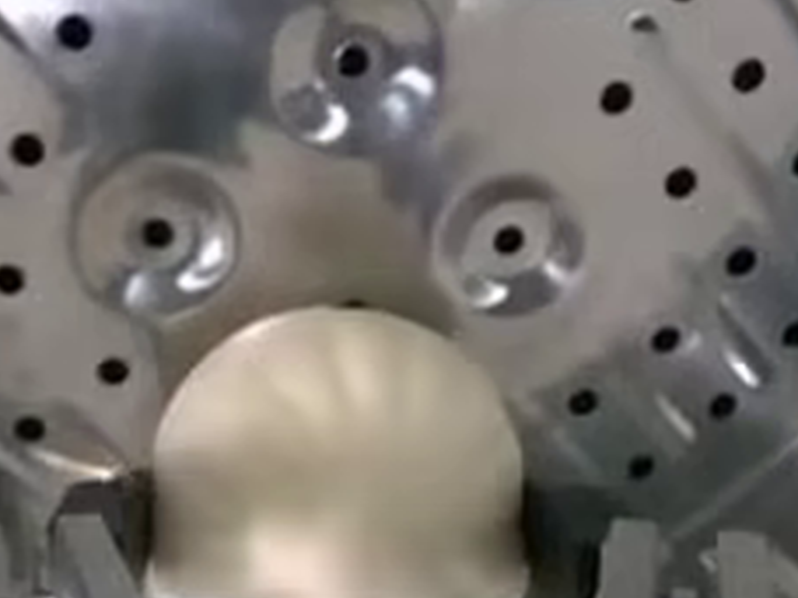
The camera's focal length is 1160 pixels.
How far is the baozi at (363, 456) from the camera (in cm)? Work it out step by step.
Actual size: about 7.5 cm
Endpoints: (155, 456), (523, 456)
Size in the image = 523 - 155 = 368 px
Depth = focal length * actual size / size in the image = 1160 * 7.5 / 368 = 23.6 cm
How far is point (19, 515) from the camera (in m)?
0.257
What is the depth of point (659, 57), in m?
0.225
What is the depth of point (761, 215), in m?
0.241
